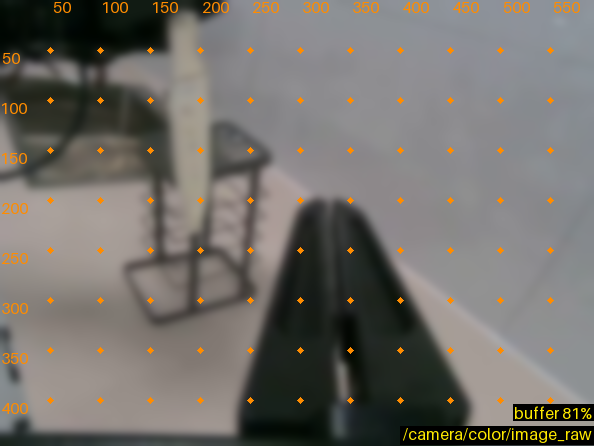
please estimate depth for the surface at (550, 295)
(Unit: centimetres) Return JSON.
{"answer_cm": 54.8}
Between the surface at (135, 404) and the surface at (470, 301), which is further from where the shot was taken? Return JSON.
{"answer": "surface at (470, 301)"}
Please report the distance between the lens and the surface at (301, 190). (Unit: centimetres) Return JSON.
{"answer_cm": 91.2}
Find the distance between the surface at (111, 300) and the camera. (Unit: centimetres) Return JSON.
{"answer_cm": 54.0}
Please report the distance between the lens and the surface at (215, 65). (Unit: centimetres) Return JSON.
{"answer_cm": 111.4}
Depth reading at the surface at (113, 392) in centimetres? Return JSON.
{"answer_cm": 43.0}
